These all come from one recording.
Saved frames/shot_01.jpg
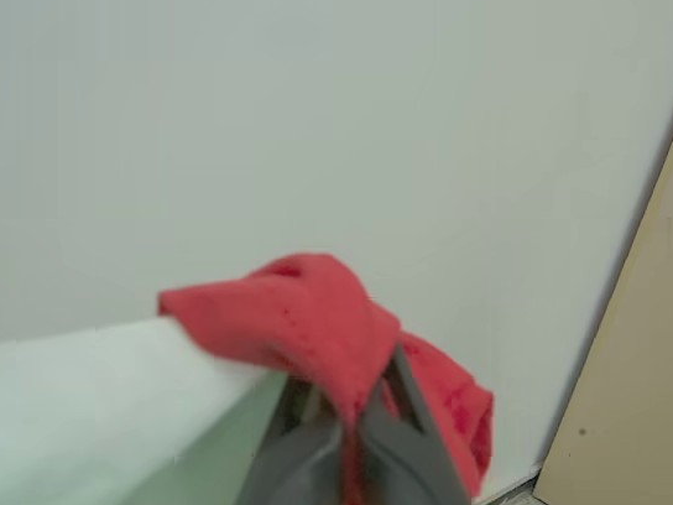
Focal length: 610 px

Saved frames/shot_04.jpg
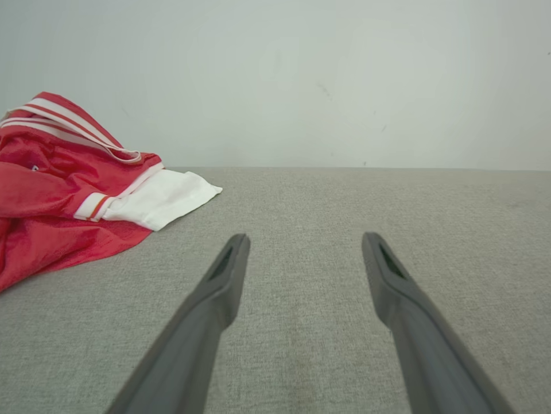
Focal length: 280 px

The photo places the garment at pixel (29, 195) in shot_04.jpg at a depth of 219 mm.
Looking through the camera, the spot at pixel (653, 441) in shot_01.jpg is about 1142 mm away.
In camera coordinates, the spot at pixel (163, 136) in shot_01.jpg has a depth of 450 mm.
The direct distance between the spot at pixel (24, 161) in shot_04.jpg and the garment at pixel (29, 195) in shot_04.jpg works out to 66 mm.
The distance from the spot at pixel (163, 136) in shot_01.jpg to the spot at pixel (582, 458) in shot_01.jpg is 1129 mm.
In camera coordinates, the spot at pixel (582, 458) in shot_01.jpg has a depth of 1235 mm.
